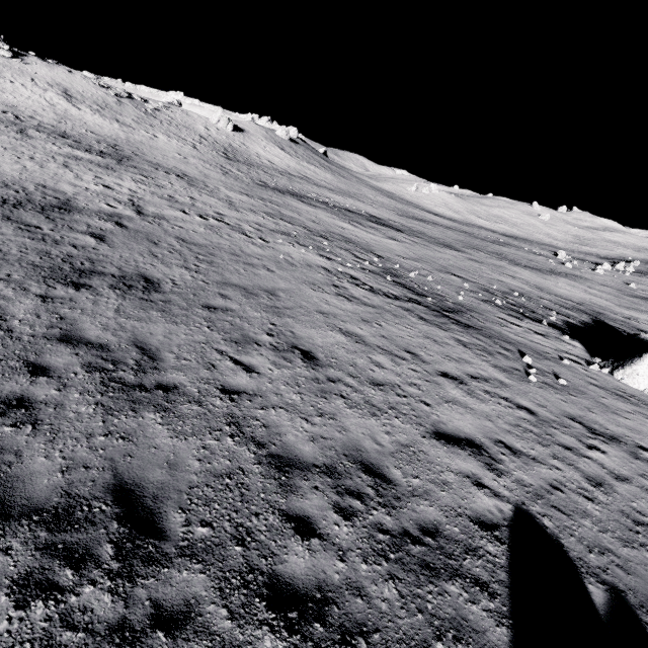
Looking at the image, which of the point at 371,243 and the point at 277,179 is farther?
the point at 277,179

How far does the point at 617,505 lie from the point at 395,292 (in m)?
11.6

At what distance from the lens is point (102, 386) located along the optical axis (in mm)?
6441

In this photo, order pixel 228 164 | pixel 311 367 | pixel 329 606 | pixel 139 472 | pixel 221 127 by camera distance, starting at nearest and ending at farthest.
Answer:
pixel 329 606 < pixel 139 472 < pixel 311 367 < pixel 228 164 < pixel 221 127

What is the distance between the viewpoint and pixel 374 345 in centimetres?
1127

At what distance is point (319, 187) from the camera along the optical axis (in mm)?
49875

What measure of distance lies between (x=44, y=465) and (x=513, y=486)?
888cm

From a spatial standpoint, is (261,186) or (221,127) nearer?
(261,186)

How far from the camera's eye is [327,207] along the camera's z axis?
36.9 metres

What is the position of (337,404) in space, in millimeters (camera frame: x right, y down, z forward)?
(338, 1991, 8016)

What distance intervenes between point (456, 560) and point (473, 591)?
1.47 feet

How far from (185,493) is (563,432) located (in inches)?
410

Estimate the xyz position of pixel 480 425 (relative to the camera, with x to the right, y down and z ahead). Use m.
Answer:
(4.30, 2.80, 8.91)

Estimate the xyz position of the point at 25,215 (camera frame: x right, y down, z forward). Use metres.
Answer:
(-11.85, -4.33, 12.88)

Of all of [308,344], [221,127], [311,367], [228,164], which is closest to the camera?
[311,367]

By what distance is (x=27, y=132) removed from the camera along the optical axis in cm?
2517

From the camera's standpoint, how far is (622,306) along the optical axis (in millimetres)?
33062

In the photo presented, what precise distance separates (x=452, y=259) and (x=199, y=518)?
3015 cm

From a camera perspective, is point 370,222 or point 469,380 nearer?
point 469,380

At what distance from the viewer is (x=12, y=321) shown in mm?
7383

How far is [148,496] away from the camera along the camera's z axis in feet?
15.8

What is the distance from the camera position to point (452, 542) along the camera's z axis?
5.63 meters

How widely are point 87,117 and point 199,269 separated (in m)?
38.4
